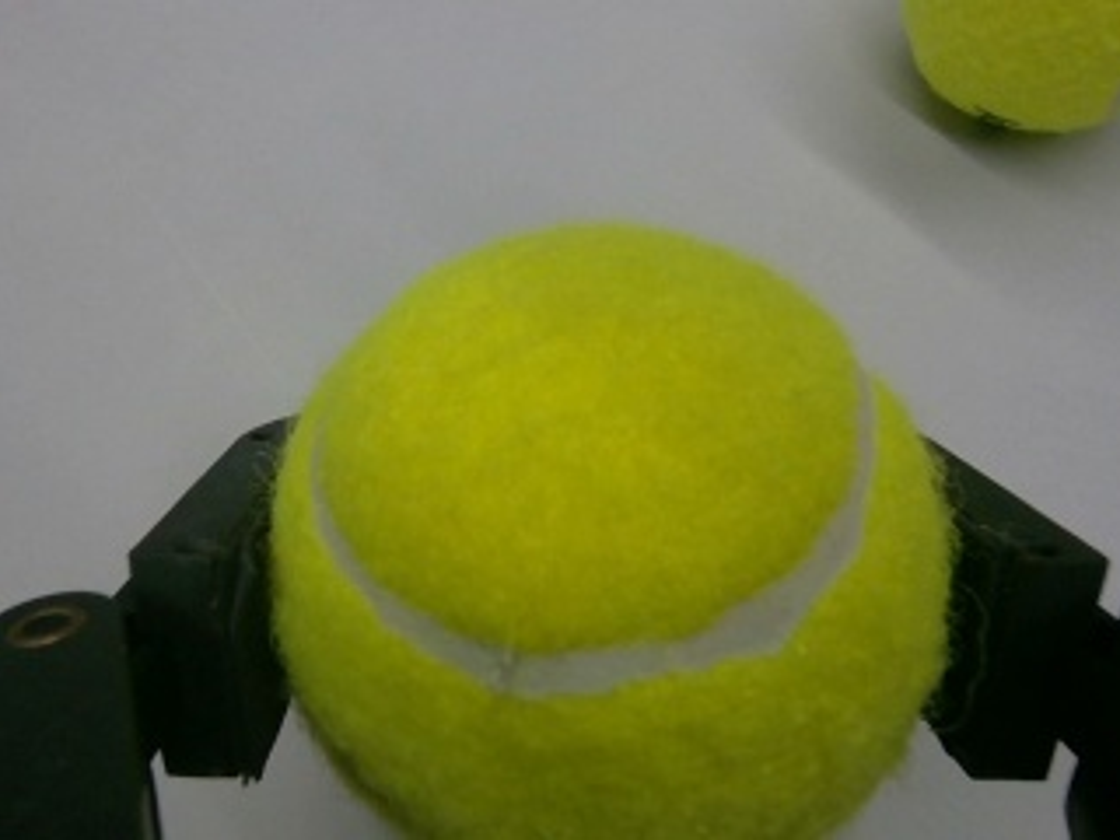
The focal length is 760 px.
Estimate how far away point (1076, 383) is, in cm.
15.4
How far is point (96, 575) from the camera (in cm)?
13.9
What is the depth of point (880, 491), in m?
0.069
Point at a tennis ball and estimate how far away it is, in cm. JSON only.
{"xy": [610, 509], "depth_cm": 6.3}
